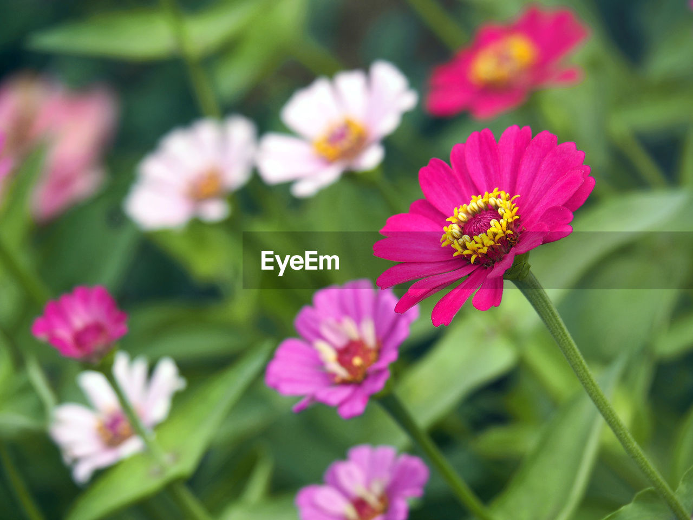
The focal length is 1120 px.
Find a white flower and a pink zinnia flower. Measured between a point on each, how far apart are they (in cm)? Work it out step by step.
White flower: pixel (336, 128), depth ≈ 33.0 cm
Pink zinnia flower: pixel (482, 217), depth ≈ 23.6 cm
Gap in the image plane ≈ 4.3 cm
Depth gap = 33.0 - 23.6 = 9.4 cm
Total distance = sqrt(gap in the image plane^2 + depth gap^2) = sqrt(4.3^2 + 9.4^2) = 10.3 cm
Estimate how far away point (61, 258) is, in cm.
42.7
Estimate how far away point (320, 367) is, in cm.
26.2
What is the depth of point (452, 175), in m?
0.240
